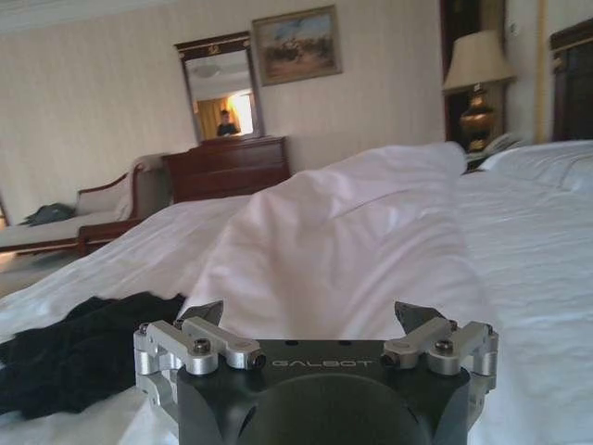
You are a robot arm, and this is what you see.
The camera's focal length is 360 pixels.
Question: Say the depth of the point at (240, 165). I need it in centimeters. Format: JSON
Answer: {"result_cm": 328.9}

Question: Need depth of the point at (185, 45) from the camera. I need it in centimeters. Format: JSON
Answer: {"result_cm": 340.5}

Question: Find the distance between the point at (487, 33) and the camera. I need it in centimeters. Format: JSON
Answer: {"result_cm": 213.6}

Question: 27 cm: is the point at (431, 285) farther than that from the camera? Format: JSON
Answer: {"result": true}

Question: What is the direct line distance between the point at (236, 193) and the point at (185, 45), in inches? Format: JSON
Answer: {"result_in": 58.6}

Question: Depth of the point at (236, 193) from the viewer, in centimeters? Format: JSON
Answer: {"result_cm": 335.7}

